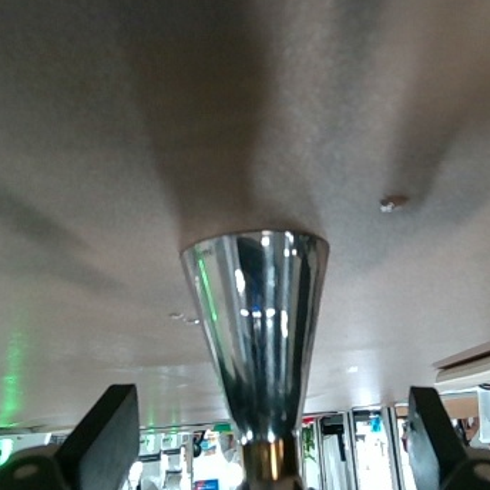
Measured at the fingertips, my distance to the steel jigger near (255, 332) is 43 mm.
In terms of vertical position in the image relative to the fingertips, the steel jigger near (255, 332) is further up.
